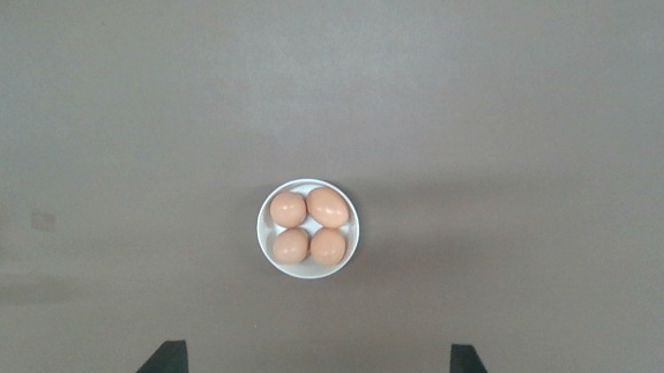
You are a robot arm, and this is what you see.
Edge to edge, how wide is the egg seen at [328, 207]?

5.3 centimeters.

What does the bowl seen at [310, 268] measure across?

12.3 centimeters.

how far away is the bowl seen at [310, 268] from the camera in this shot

54.2 centimeters.

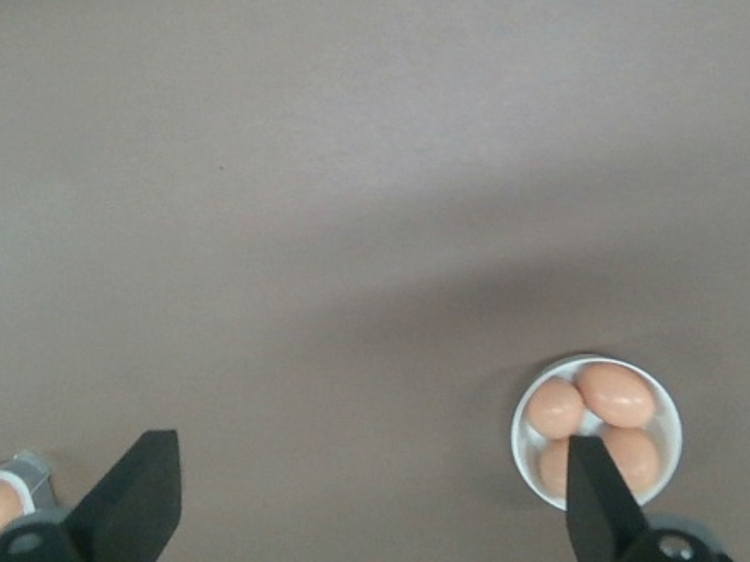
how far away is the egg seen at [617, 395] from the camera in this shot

47.2 centimeters.

